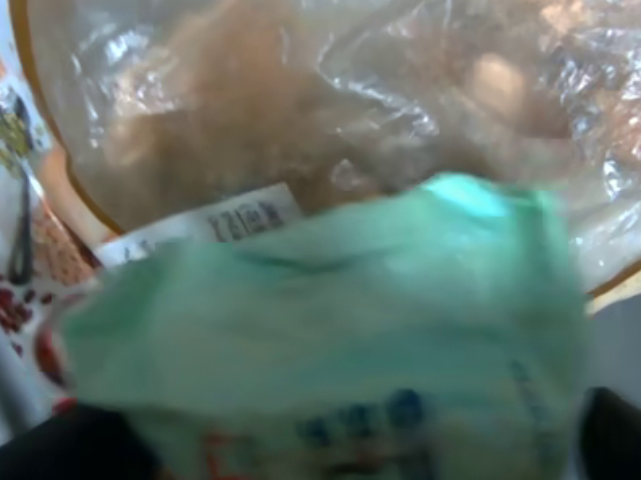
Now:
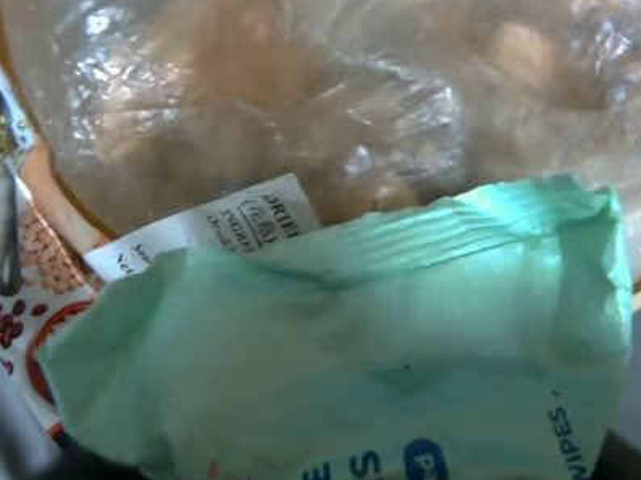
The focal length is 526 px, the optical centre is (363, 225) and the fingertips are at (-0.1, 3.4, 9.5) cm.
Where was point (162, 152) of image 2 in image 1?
[168, 160]
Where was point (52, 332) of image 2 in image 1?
[58, 318]
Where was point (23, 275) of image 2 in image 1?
[34, 267]
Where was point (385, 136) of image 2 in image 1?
[368, 154]
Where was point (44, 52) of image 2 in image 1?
[68, 69]
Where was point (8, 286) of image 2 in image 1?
[21, 277]
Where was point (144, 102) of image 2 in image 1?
[154, 116]
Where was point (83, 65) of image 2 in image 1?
[102, 83]
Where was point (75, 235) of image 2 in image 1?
[85, 231]
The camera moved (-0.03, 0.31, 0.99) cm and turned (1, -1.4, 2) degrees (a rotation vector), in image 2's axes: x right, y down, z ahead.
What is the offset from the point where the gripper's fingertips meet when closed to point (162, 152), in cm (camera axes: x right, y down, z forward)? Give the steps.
Same point in image 1: (168, 160)
Lens distortion: small
Corrected for the turn = (168, 160) rotated by (-1, 1.4, -2) degrees = (181, 176)
Disparity in y = 176 - 152 = 24 px
Pixels from centre = 176 - 225 = -49 px
Depth = (focal length * move down - pixels from centre * move ahead) / disparity = (526 * 0.31 - (-49) * 0.99) / 24 = (163.06 - (-48.51)) / 24 = 211.57 / 24 = 8.8 cm
Right of the camera = (x - centre x) * depth / focal length = (162 - 363) * 8.8 / 526 = -3.4 cm
Down from the camera = (y - centre y) * depth / focal length = (152 - 225) * 8.8 / 526 = -1.2 cm
Offset = (right, down, depth) - fingertips = (-3.4, -1.2, 8.8) - (-0.1, 3.4, 9.5) = (-3.3, -4.6, -0.7) cm
Would the fingertips close on that exact spot? no
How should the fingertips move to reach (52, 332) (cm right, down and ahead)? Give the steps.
Same point in image 1: (58, 318)
Lens distortion: small
Corrected for the turn = (58, 318) rotated by (-1, 1.4, -2) degrees = (77, 336)
Disparity in x = 77 - 52 = 25 px
Pixels from centre = 77 - 363 = -286 px
Depth = (focal length * move right - pixels from centre * move ahead) / disparity = (526 * (-0.03) - (-286) * 0.99) / 25 = (-15.78 - (-283.14)) / 25 = 267.36 / 25 = 10.7 cm
Right of the camera = (x - centre x) * depth / focal length = (52 - 363) * 10.7 / 526 = -6.3 cm
Down from the camera = (y - centre y) * depth / focal length = (332 - 225) * 10.7 / 526 = 2.2 cm
Offset = (right, down, depth) - fingertips = (-6.3, 2.2, 10.7) - (-0.1, 3.4, 9.5) = (-6.2, -1.2, 1.2) cm
Would the fingertips close on that exact spot? no
